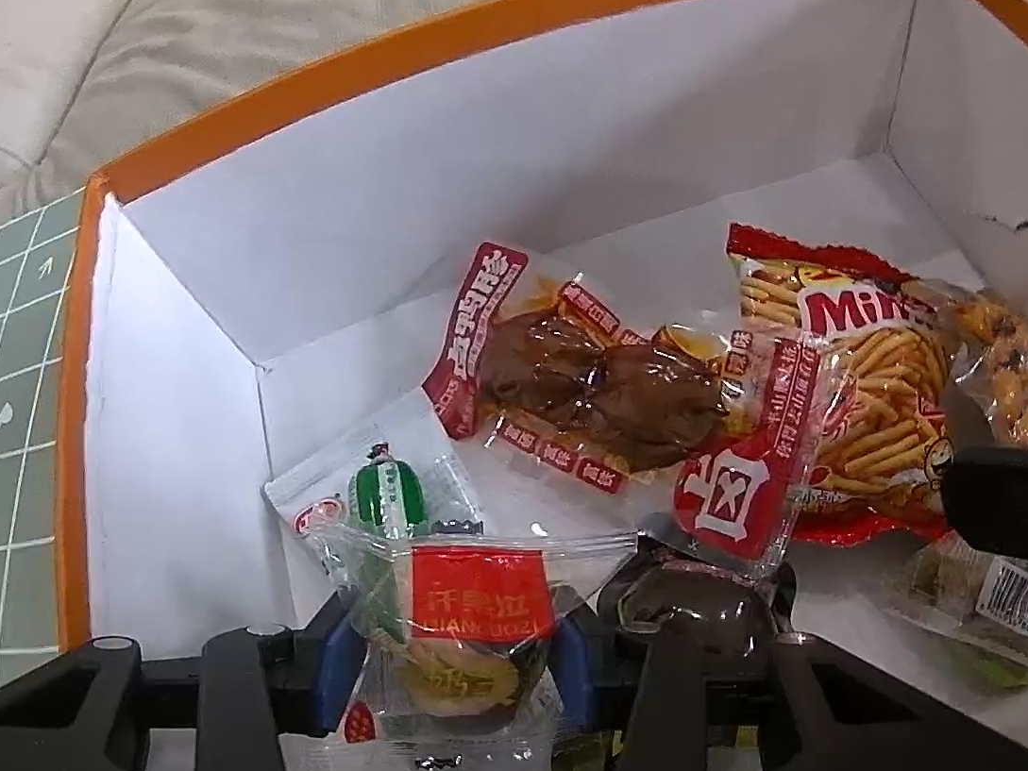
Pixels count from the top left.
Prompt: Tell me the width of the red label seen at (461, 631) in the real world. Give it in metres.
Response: 0.026

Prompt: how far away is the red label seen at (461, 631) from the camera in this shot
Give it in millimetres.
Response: 120

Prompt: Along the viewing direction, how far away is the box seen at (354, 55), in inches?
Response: 6.6

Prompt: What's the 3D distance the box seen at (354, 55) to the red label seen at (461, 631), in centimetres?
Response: 14.8

